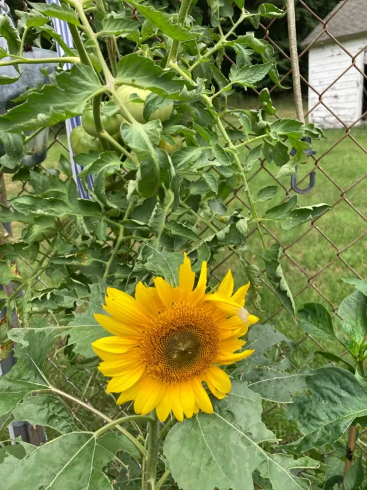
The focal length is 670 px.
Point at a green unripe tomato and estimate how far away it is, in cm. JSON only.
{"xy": [140, 105], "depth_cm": 79.7}
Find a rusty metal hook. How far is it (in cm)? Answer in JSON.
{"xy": [311, 174], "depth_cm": 98.4}
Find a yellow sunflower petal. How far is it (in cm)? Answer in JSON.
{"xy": [118, 326], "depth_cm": 69.8}
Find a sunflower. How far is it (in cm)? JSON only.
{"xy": [172, 342], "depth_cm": 72.1}
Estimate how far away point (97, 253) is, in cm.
85.2
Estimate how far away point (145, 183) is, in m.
0.64
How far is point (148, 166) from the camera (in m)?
0.63
